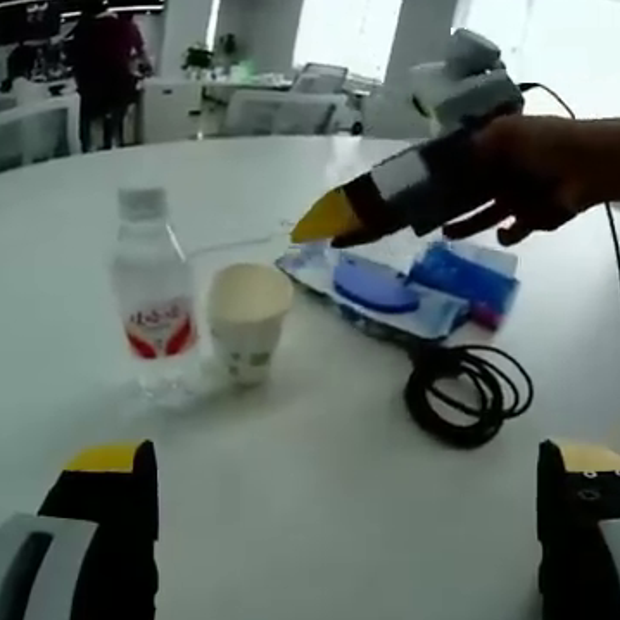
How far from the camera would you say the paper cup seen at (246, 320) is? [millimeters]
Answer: The depth is 251mm.
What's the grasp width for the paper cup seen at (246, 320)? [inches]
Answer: Around 2.2in, I'd say.
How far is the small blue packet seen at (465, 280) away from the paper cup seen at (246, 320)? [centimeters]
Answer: Just about 29.7cm.
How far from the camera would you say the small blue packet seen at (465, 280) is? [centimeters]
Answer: Depth: 45.7cm.
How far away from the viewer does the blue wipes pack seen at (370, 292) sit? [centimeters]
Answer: Estimated at 41.2cm.
